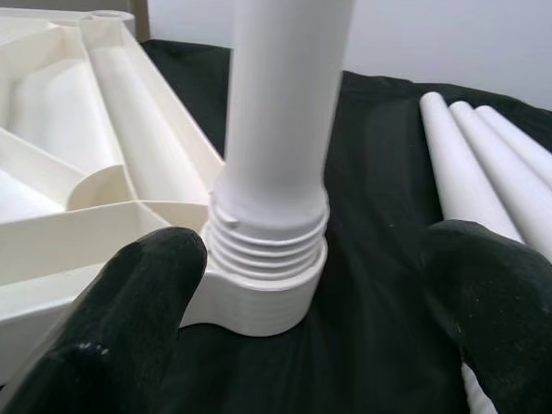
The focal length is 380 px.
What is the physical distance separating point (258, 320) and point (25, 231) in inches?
3.92

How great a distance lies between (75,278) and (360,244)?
0.472ft

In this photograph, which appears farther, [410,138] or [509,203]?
[410,138]

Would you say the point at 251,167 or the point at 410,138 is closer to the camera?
the point at 251,167

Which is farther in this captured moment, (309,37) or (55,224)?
(55,224)

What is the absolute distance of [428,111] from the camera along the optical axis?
0.389 metres

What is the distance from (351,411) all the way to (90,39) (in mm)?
495

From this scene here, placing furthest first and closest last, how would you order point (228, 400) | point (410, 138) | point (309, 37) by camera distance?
point (410, 138) → point (228, 400) → point (309, 37)

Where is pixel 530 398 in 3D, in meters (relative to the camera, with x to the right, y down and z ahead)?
(0.043, 0.032, 0.063)

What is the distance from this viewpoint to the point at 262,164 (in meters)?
0.126

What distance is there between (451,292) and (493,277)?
15 millimetres

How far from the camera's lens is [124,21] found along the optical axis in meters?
0.459

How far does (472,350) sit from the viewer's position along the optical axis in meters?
0.078

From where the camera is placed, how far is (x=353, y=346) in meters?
0.162

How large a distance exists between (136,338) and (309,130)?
0.082 m

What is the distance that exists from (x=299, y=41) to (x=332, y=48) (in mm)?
11

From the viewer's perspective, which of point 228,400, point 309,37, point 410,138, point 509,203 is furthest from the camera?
point 410,138

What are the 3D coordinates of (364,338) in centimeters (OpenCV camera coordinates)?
(3.9, 5.8, 16.5)

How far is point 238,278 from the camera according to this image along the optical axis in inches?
5.81

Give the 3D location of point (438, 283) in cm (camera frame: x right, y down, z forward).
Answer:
(4.0, 1.9, 9.2)

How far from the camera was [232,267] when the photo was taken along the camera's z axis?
0.483 ft

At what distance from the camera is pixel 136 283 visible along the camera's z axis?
0.068 metres

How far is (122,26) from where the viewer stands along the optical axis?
18.03 inches
